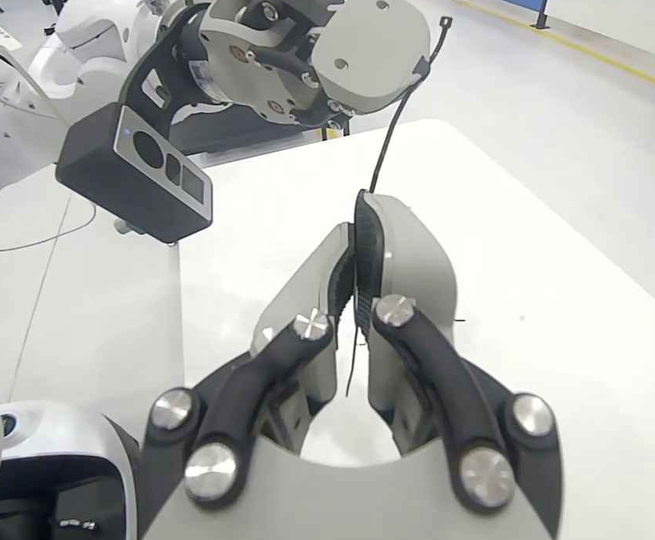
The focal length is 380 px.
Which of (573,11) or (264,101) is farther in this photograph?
(573,11)

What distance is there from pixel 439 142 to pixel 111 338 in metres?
1.300

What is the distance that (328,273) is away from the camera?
10.4 cm

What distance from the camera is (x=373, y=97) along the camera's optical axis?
0.489 feet

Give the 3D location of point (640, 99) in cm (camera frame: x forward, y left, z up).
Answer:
(208.7, -199.6, 106.3)

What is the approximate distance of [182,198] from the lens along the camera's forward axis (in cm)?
17.7

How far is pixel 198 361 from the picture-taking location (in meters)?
0.475

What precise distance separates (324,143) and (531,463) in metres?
0.781

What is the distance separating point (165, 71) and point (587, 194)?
6.191ft

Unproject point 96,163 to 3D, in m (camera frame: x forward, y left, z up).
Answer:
(0.147, 0.092, 0.042)

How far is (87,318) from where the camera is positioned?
145.2cm

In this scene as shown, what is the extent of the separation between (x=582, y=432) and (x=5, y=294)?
6.565ft

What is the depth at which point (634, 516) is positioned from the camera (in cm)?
32.9

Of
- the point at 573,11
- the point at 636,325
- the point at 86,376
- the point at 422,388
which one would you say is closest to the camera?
the point at 422,388

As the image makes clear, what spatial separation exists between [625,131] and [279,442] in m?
2.580

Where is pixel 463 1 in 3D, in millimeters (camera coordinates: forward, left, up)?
(3615, -1518, 2900)

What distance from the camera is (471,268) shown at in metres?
0.529

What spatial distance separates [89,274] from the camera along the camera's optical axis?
1.597 meters

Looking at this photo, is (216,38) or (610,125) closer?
(216,38)

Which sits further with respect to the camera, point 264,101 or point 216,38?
point 264,101

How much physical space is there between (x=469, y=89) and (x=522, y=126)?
526mm

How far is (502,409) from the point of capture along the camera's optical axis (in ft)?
0.239

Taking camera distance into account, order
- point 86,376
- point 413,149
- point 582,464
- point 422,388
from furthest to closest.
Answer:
point 86,376 > point 413,149 > point 582,464 > point 422,388
